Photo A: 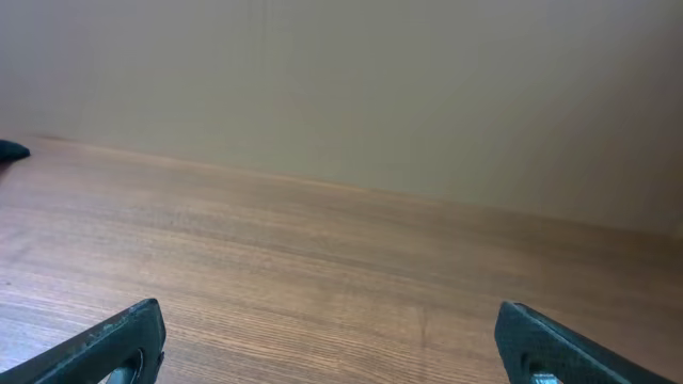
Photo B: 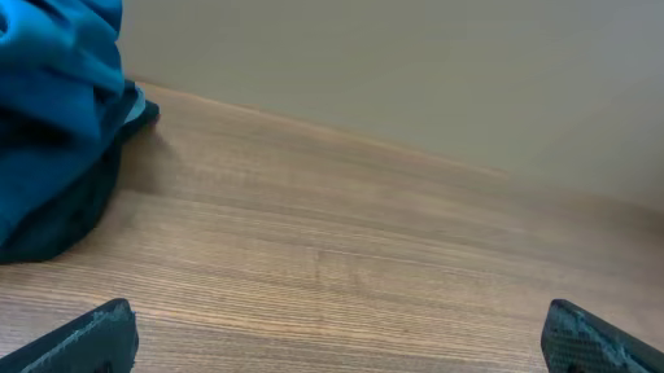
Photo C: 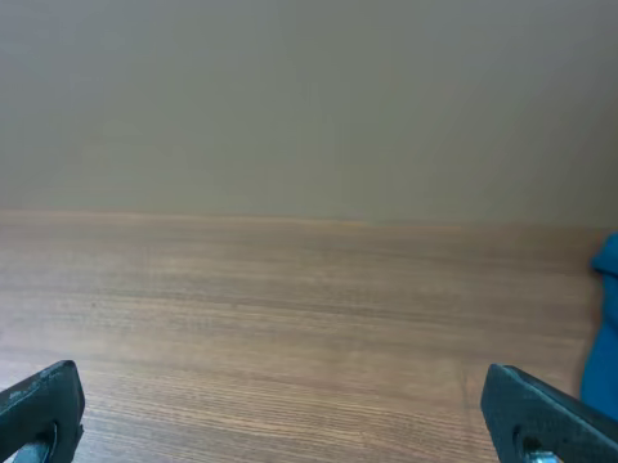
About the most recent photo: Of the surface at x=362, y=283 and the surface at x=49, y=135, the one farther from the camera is the surface at x=49, y=135.
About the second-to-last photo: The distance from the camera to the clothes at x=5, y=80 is 24.5 cm.
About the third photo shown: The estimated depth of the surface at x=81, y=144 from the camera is 63.8 cm.
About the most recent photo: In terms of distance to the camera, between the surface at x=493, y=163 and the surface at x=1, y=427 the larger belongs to the surface at x=493, y=163.
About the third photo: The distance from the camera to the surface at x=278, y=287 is 47.0 cm.
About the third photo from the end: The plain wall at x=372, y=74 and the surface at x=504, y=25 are 19.8 cm apart.
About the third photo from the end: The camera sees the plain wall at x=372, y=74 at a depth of 54.7 cm.
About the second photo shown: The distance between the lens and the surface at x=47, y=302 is 27.3 cm.
